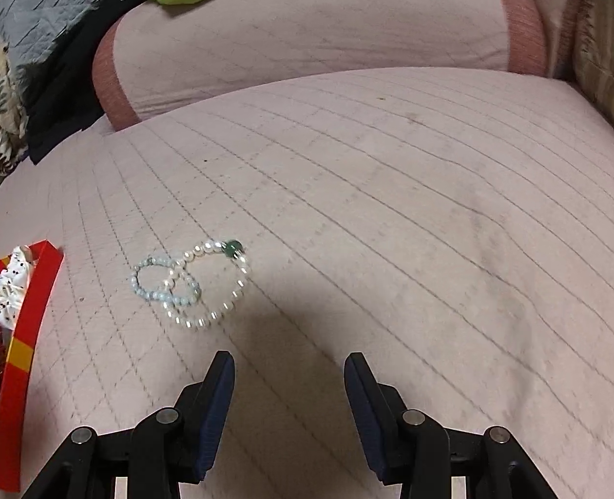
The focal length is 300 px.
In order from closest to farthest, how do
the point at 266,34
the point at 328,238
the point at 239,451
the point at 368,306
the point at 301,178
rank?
the point at 239,451 < the point at 368,306 < the point at 328,238 < the point at 301,178 < the point at 266,34

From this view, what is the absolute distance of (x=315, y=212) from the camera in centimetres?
21.1

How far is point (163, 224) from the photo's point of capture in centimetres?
23.7

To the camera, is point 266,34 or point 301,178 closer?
point 301,178

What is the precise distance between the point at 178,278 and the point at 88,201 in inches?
8.78

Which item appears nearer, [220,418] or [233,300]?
[220,418]

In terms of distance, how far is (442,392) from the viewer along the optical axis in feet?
0.422

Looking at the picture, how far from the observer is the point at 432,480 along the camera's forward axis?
48mm

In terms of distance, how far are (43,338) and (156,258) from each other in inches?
6.00

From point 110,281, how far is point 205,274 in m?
0.098

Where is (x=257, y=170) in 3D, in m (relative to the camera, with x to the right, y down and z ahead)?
(-0.042, -0.069, 0.250)

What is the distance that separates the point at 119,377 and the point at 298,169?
0.690 ft

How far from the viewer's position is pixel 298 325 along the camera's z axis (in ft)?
0.548

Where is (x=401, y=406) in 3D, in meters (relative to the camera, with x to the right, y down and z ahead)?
(0.030, 0.047, 0.080)

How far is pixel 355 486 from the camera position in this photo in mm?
109

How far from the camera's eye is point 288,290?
0.181 meters

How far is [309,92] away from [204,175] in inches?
6.56

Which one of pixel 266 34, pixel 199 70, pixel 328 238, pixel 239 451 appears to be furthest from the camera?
pixel 199 70

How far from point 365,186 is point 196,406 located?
0.606 feet

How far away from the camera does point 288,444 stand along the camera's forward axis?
5.05 inches

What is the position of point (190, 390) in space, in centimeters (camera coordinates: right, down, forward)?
(-3.9, 4.7, 8.6)

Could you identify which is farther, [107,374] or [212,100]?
[212,100]

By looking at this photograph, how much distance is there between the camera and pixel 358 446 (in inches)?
4.80
